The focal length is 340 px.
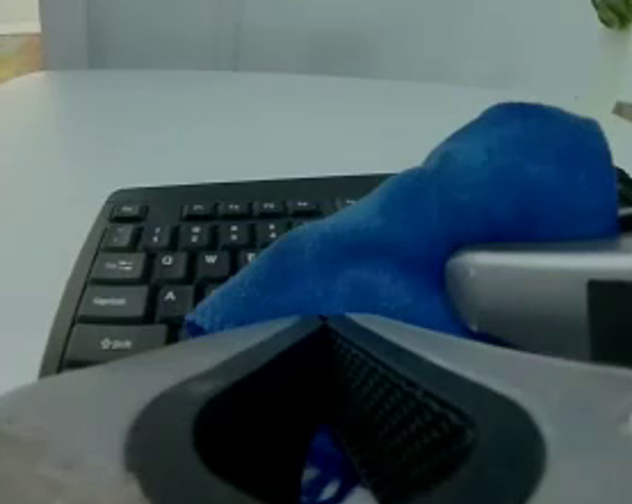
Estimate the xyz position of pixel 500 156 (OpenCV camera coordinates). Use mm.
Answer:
(62, -29, 103)

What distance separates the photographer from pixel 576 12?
0.648 metres

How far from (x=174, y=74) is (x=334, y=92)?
0.809 feet

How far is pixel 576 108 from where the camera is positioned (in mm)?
523

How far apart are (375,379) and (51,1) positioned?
28.76 inches

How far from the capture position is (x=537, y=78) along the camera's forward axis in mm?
767

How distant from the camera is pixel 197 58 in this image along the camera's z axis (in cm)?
56.5

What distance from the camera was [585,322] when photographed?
0.246 ft

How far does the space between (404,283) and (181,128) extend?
290 millimetres

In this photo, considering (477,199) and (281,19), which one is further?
(281,19)

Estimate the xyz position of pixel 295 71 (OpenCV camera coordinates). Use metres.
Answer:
(-0.043, -0.360, 0.627)

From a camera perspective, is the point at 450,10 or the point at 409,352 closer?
the point at 409,352

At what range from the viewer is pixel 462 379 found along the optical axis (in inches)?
3.00

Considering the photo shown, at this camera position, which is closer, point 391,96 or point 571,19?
point 391,96

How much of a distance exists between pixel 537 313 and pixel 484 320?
18 mm

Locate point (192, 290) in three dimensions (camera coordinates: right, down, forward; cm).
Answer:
(-5.2, 1.8, 14.7)

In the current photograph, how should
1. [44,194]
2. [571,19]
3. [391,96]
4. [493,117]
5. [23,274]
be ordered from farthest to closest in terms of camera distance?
[571,19] > [391,96] > [44,194] > [23,274] > [493,117]

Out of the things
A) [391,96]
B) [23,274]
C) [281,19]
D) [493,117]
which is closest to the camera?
[493,117]

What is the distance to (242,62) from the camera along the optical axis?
592 millimetres

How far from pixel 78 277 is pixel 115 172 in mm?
135

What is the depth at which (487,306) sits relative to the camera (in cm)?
9.7

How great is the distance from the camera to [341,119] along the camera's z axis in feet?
1.235

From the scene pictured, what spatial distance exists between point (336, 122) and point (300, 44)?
34.5 centimetres
